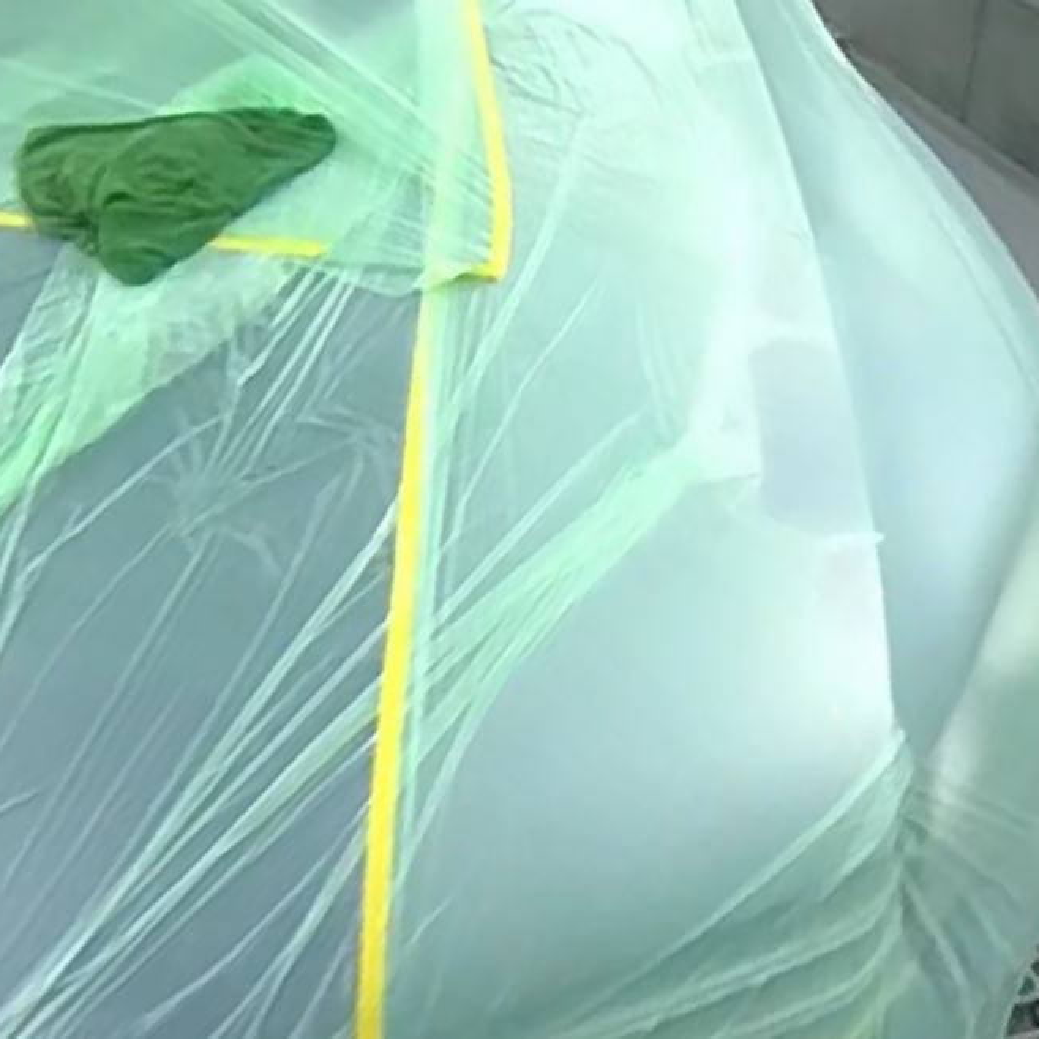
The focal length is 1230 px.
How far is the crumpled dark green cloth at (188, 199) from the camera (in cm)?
97.5
